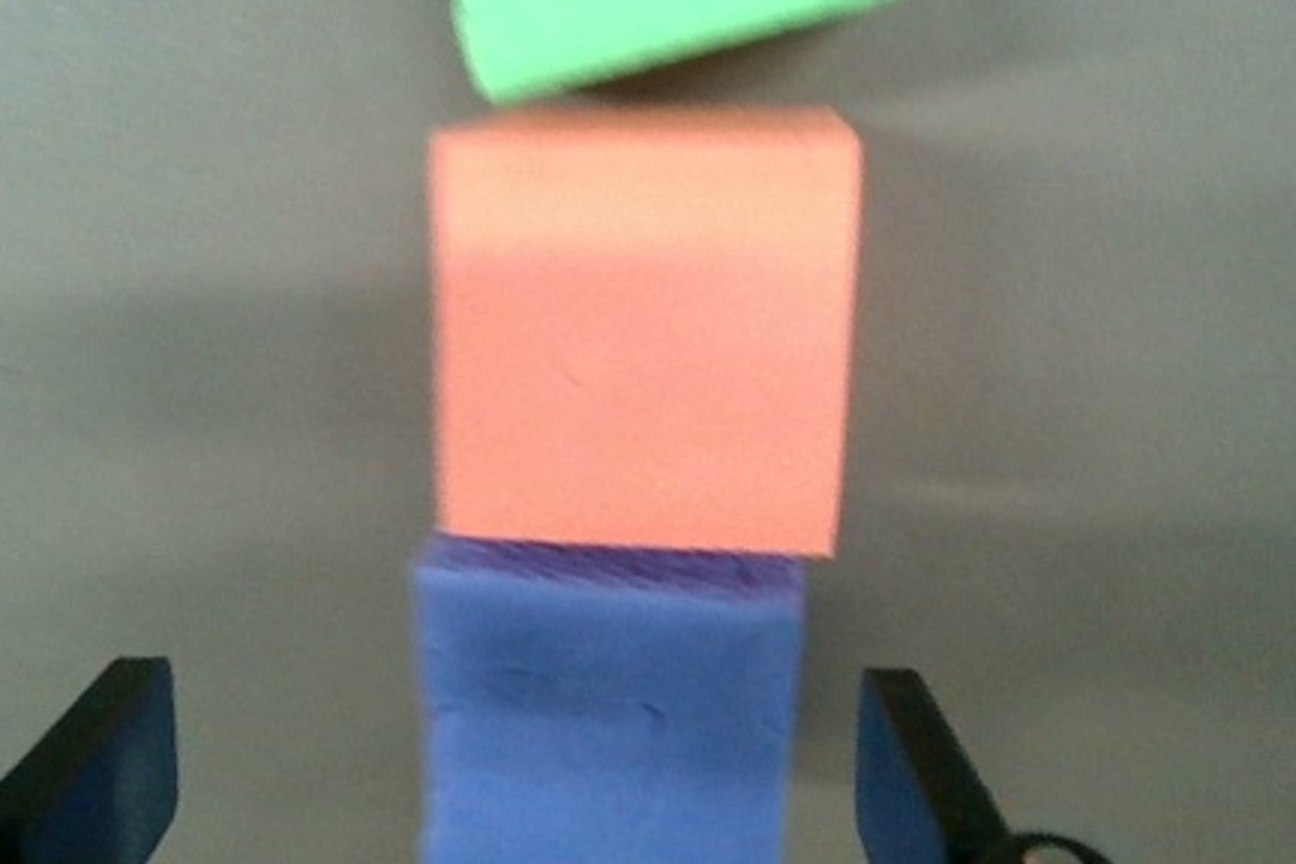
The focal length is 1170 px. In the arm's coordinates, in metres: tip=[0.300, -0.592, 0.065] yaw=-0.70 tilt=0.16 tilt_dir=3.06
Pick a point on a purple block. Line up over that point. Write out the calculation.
Purple block: at (607, 748)
Spot straight below the gripper: (535, 677)
Gap right in the picture ≈ 0.011 m
Gap up in the picture ≈ -0.012 m
Picture right, in the arm's axes = (cos(yaw), sin(yaw)) = (cos(-0.70), sin(-0.70)) = (0.765, -0.644)
Picture up, in the arm's axes = (-sin(yaw), cos(yaw)) = (0.644, 0.765)
Move = gap right × picture right + gap up × picture up = 0.011 × (0.765, -0.644) + (-0.012) × (0.644, 0.765) = (0.001, -0.016) m
New position = tip + move = (0.300, -0.592) + (0.001, -0.016) = (0.301, -0.608) m
Length of the move = √(0.001² + (-0.016)²) = 0.016 m
Lined up before moving (within 0.02 m)? 0.016 < 0.02, so yes
